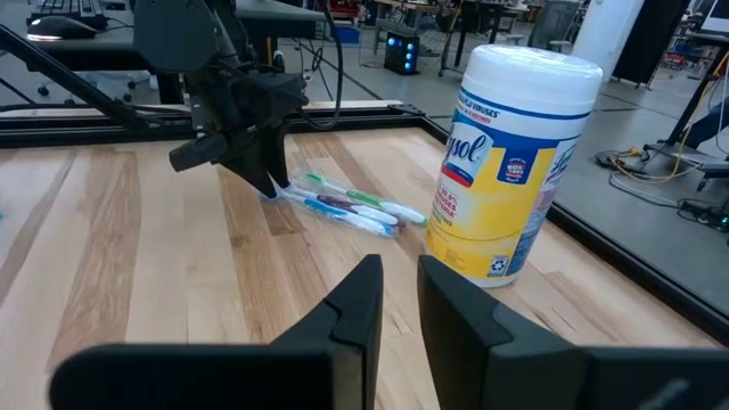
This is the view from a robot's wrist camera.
### Order point (509, 137) and point (195, 276) by distance to the camera: which is closest?
Point (509, 137)

### Find the distance between point (350, 117) and the camera. Answer in centimeters.
Roughly 71.9cm

### camera distance: point (324, 129) less than point (201, 81)? Return a boolean.
False

